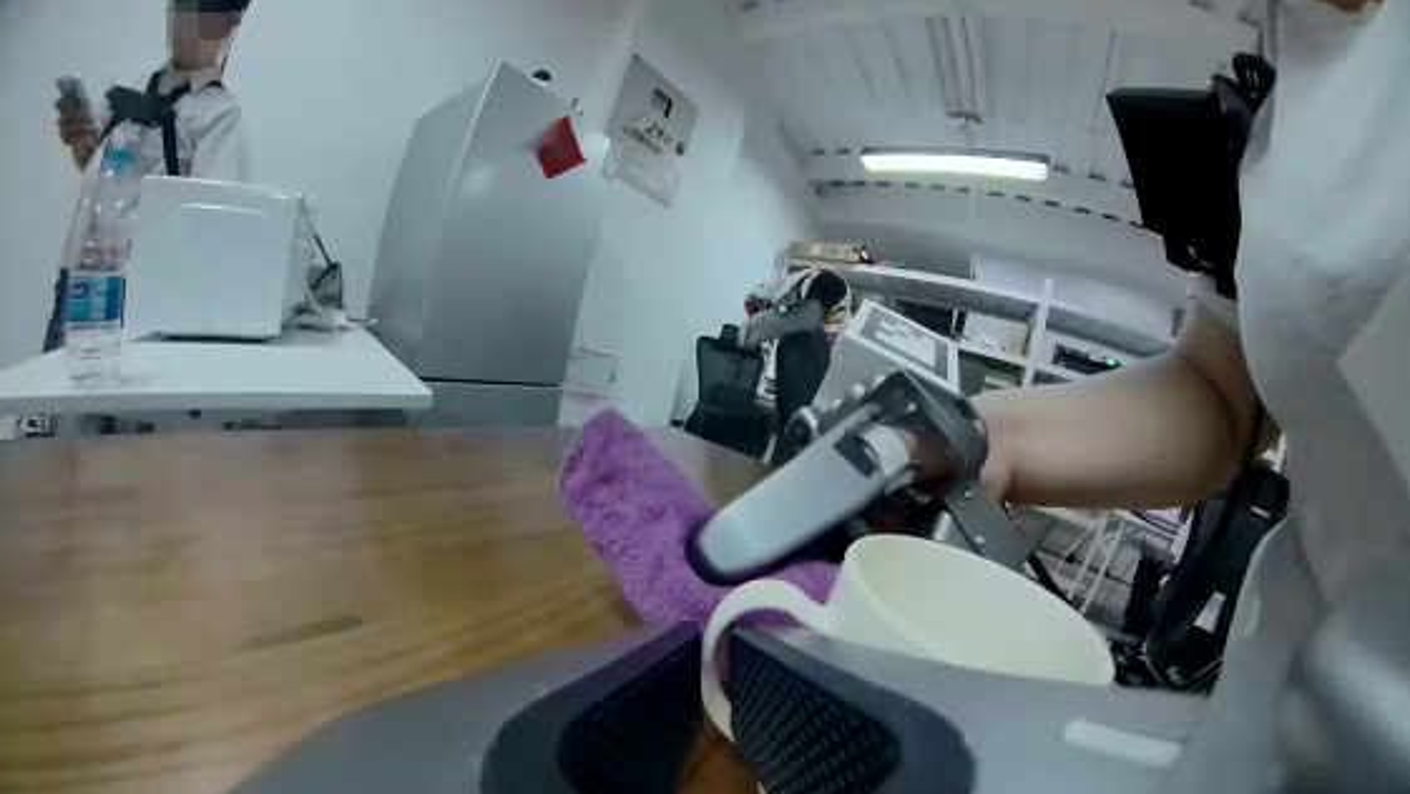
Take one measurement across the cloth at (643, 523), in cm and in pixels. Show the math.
True size ≈ 4.5 cm
Edge pixels: (599, 554), (694, 488)
Size in the image = √((694 - 599)² + (554 - 488)²) = 116 px
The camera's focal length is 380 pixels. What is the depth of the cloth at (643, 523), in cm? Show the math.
Distance = focal length · true size / size in the image = 380 · 4.5 / 116 = 14.7 cm
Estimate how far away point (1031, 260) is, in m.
2.691
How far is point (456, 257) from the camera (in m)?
0.819
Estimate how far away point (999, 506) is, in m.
0.159
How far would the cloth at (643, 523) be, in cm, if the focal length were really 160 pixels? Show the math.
Distance = focal length · true size / size in the image = 160 · 4.5 / 116 = 6.2 cm
